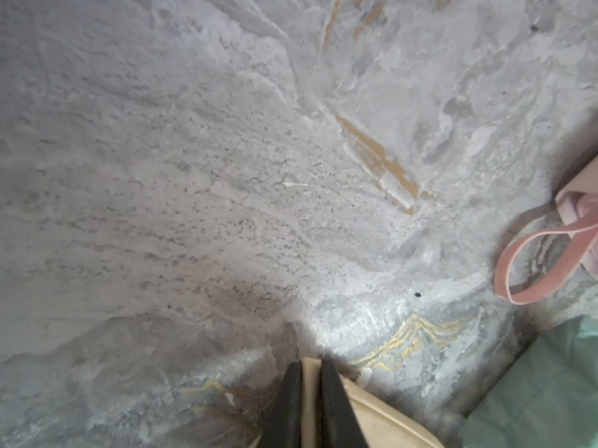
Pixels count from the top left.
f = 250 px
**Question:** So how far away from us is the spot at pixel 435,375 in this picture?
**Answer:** Approx. 12.6 centimetres.

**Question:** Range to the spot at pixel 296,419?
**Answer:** Approx. 6.7 centimetres.

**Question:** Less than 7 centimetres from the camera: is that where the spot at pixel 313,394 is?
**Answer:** No.

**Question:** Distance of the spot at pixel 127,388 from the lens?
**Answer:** Approx. 9.8 centimetres.

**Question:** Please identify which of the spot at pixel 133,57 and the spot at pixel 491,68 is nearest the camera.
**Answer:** The spot at pixel 133,57.

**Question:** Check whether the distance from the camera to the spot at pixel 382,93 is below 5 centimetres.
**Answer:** No.

